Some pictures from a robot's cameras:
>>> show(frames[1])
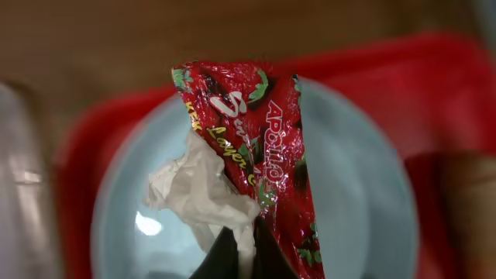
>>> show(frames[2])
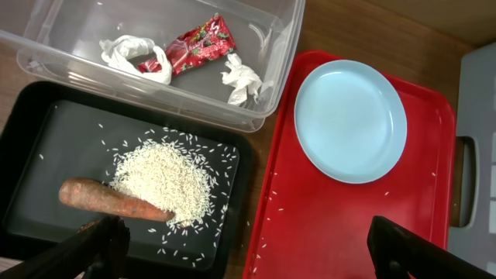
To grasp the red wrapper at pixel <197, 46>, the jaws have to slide left.
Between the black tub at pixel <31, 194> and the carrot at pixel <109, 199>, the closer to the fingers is the carrot.
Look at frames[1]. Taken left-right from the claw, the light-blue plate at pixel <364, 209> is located 8 centimetres to the right.
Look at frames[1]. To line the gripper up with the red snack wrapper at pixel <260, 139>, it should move 1 centimetre to the right and 3 centimetres up.
